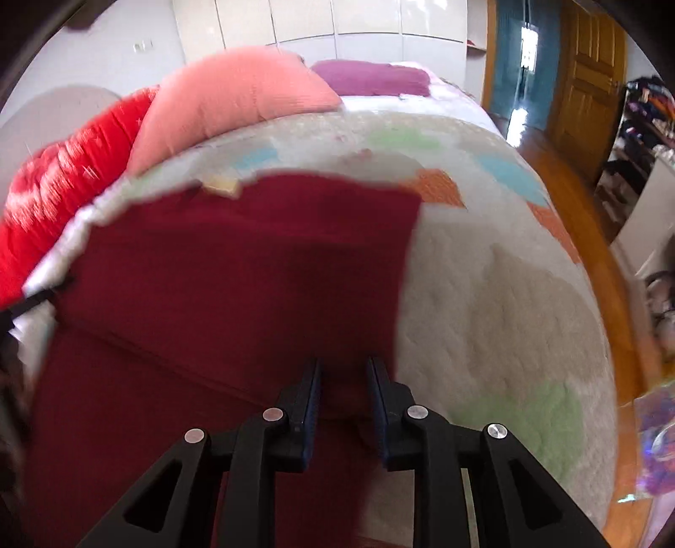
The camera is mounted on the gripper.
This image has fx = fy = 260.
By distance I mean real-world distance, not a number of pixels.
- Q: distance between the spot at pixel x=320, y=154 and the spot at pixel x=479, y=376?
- 267 mm.
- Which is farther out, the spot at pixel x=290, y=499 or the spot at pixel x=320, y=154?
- The spot at pixel x=320, y=154.
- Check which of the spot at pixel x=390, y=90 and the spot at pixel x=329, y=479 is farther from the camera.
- The spot at pixel x=390, y=90.
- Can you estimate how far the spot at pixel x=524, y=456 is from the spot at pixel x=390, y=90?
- 639 mm.
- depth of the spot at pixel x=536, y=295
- 139 mm.
